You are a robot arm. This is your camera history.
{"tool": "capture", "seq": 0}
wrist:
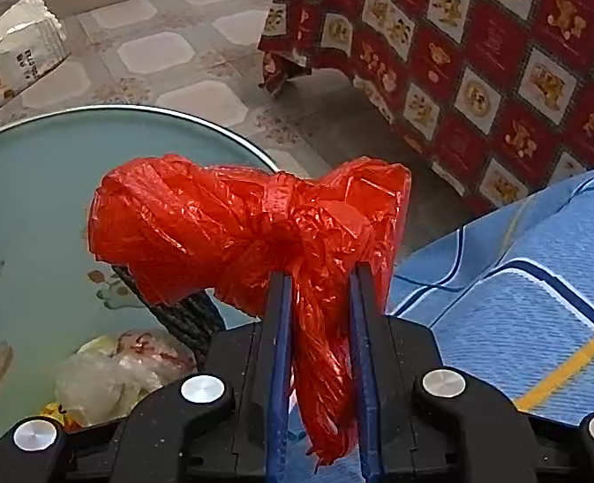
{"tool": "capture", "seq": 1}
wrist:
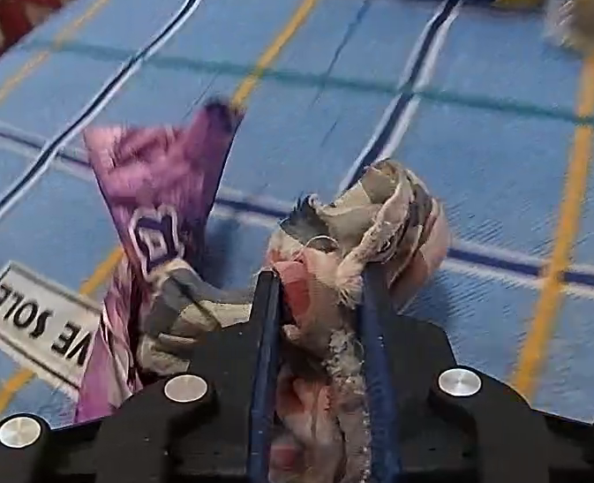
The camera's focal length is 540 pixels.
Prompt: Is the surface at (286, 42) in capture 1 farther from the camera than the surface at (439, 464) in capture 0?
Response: Yes

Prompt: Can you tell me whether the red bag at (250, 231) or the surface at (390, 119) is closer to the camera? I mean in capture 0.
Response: The red bag at (250, 231)

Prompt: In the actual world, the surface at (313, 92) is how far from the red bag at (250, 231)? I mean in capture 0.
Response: Approx. 123.4 cm

